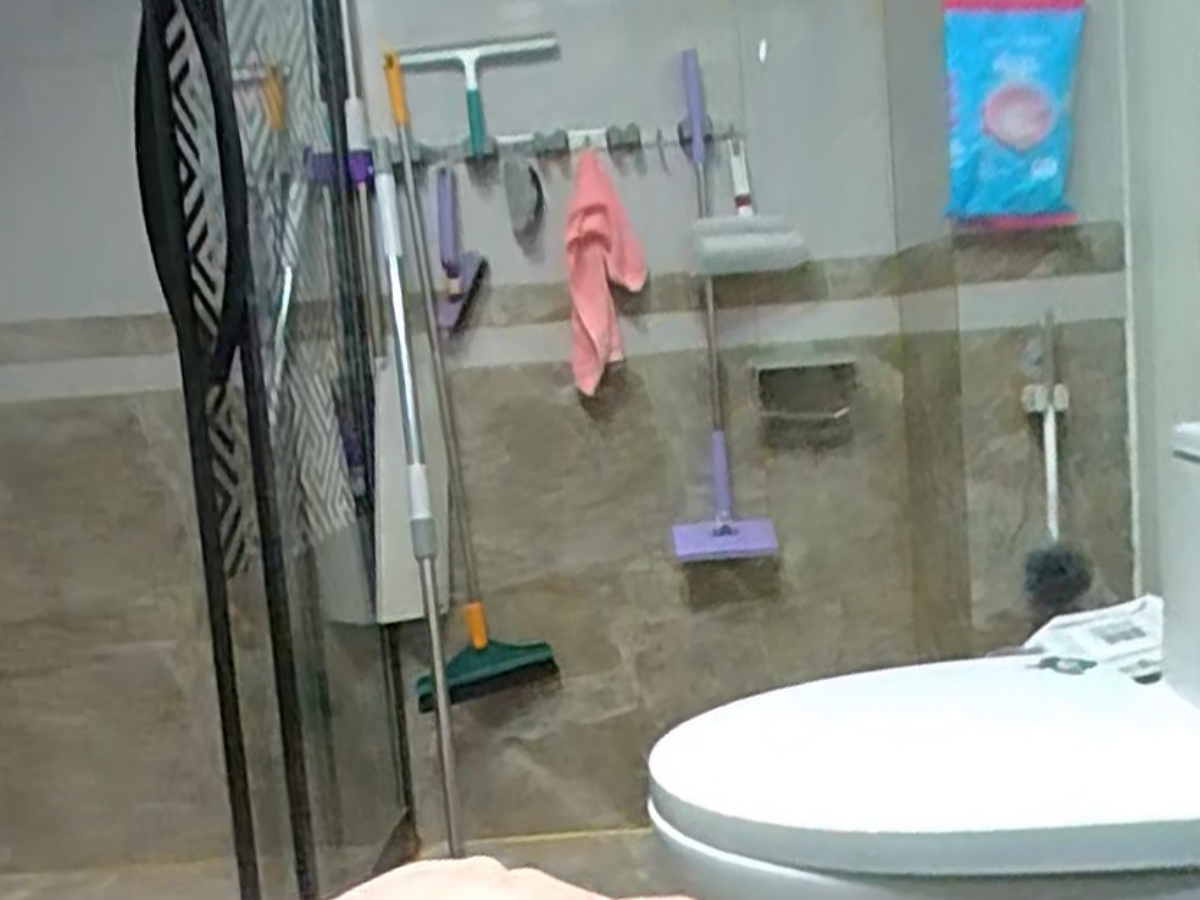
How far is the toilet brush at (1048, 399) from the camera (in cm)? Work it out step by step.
Edges: (1052, 311), (1057, 614)
Physical size across the line of sight ≈ 36.9 cm
Size in the image = √((1057 − 1052)² + (614 − 311)²) = 303 px
Focal length ≈ 1080 px
Distance = focal length × physical size / size in the image = 1080 × 36.9 / 303 = 131.5 cm
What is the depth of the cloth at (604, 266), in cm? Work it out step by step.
Edges: (582, 151), (594, 394)
Physical size across the line of sight ≈ 34.2 cm
Size in the image = √((594 − 582)² + (394 − 151)²) = 243 px
Distance = focal length × physical size / size in the image = 1080 × 34.2 / 243 = 152.0 cm
